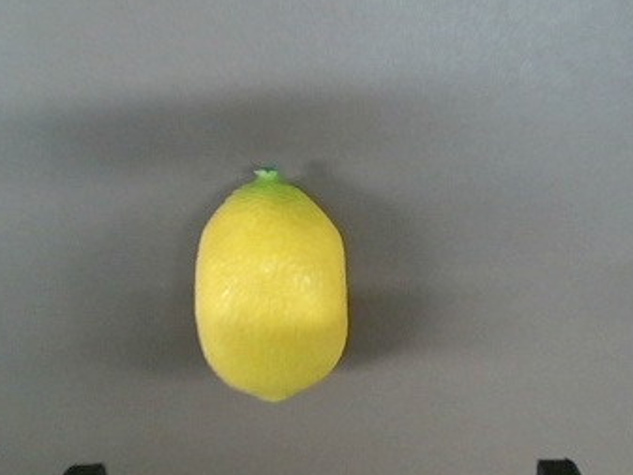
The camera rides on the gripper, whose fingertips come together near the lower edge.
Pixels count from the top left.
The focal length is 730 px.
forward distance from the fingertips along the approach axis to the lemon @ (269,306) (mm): 104
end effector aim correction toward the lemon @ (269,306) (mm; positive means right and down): [-26, -12]
